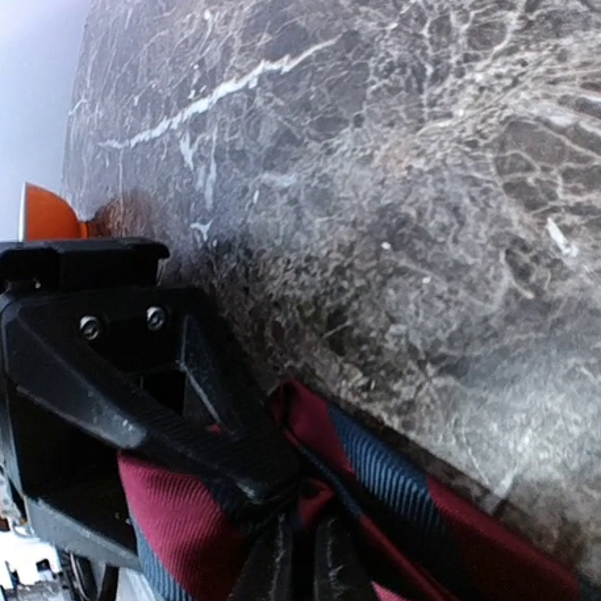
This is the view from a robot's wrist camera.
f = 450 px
Q1. so is the navy-and-red fabric near (441, 560) left of the tool tip or what
Return a boolean.
A1. False

